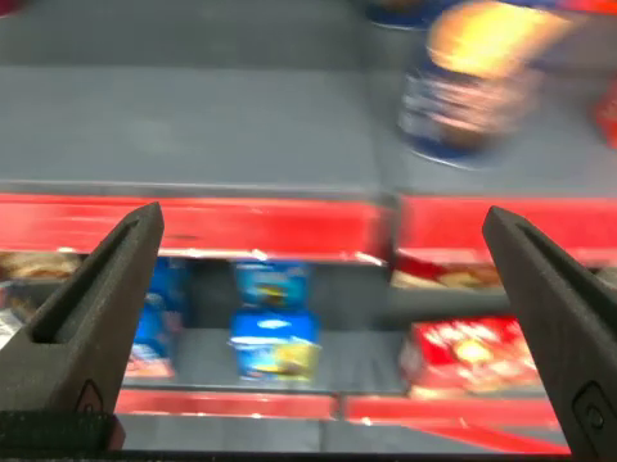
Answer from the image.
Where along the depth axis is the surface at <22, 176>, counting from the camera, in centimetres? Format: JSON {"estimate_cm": 27.2}
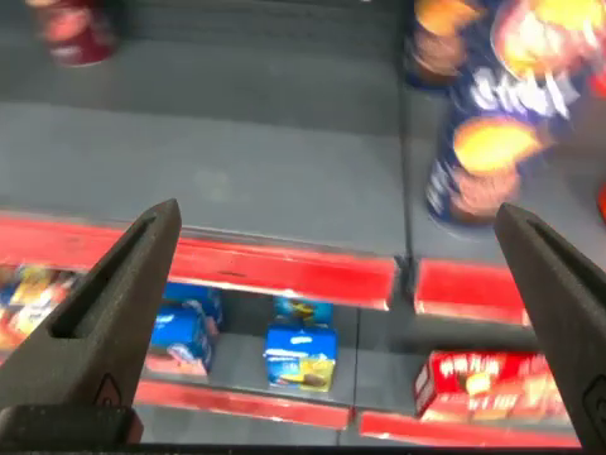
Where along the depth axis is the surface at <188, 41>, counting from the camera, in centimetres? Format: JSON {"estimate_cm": 51.1}
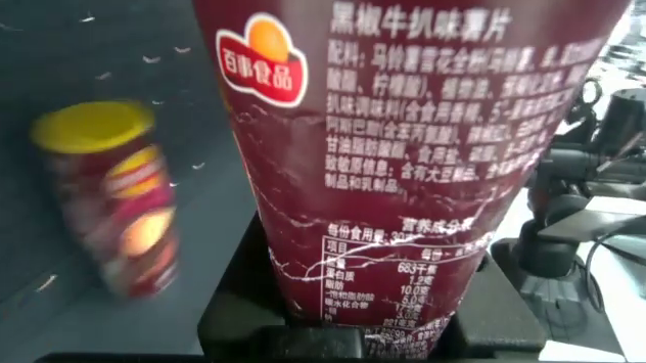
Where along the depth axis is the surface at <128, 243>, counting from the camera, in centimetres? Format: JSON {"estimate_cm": 31.9}
